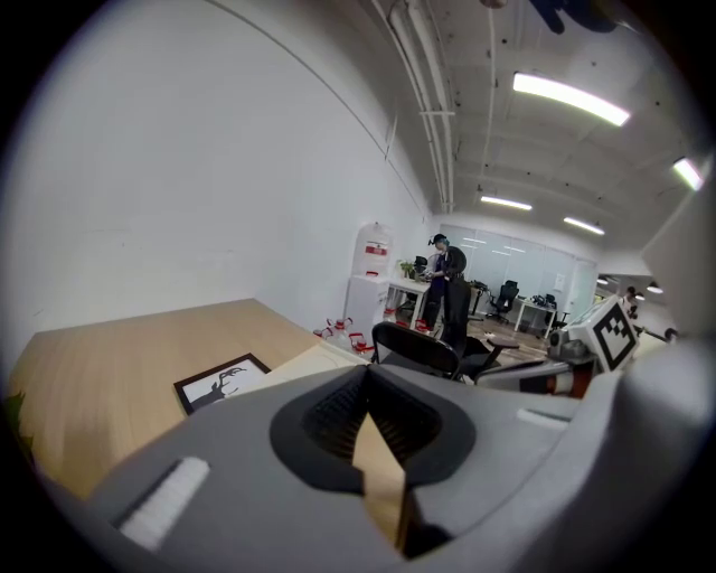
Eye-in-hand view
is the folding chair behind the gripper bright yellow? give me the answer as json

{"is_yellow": false, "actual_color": "black"}

From where this photo was taken, how far away is the spot at <304, 360>? [cm]

32

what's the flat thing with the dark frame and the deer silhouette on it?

it's a framed picture of a deer with antlers.

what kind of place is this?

it looks like an office or workspace with white walls, desks and strip lights on the ceiling.

Checking: how far is pixel <356, 199> from my camera right now? [cm]

131

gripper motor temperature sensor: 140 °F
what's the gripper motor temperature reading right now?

140 °f

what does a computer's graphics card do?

it handles the work of drawing images and video to show on the screen.

